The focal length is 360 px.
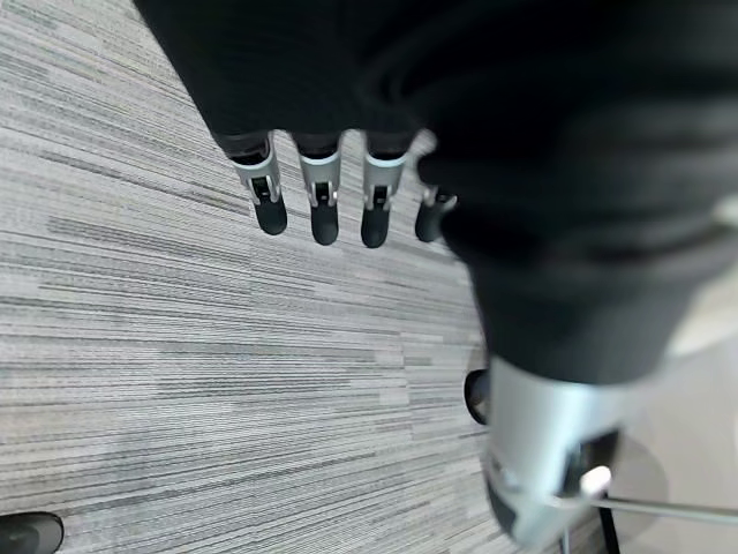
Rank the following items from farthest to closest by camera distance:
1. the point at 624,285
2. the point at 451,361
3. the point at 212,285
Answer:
the point at 451,361
the point at 212,285
the point at 624,285

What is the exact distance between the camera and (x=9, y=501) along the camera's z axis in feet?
1.395

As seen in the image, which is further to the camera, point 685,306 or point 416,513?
point 416,513

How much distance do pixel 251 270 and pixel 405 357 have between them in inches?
17.05

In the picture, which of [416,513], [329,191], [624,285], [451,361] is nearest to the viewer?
[624,285]

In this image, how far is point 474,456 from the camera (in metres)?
1.020

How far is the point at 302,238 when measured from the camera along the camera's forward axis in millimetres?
778

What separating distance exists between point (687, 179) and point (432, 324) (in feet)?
3.231

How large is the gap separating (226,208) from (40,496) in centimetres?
49.7

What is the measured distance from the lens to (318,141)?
0.120 m

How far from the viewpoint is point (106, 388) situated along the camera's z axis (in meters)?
0.513

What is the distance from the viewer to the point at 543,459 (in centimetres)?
6.4

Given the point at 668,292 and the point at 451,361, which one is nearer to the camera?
the point at 668,292

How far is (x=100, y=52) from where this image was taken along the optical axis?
58.4cm

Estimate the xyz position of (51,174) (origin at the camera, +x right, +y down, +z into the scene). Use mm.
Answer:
(-468, -177, 516)

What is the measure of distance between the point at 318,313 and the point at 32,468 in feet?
1.571

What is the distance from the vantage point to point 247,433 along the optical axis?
627mm

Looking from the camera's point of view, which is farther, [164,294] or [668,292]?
[164,294]

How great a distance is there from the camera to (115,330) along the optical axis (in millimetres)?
534

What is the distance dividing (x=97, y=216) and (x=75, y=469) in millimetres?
356

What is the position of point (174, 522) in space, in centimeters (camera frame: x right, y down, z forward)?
(-29.8, 33.0, 53.2)

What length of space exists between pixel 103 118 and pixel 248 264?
1.029 feet

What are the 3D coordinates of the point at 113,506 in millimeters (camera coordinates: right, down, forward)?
(-358, 283, 489)
